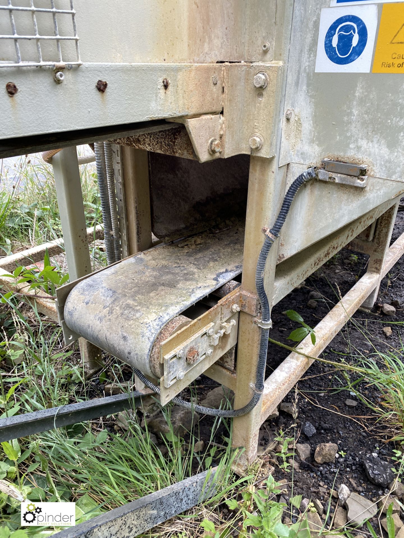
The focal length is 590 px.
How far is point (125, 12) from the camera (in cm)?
92.1
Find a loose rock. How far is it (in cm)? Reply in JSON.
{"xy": [176, 421], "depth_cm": 165.3}
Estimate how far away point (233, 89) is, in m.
1.129
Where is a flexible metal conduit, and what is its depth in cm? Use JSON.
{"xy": [263, 307], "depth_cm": 128.8}
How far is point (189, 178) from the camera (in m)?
1.592
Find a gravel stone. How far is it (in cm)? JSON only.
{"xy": [377, 470], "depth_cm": 155.1}
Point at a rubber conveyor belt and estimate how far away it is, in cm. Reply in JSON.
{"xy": [151, 292], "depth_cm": 130.5}
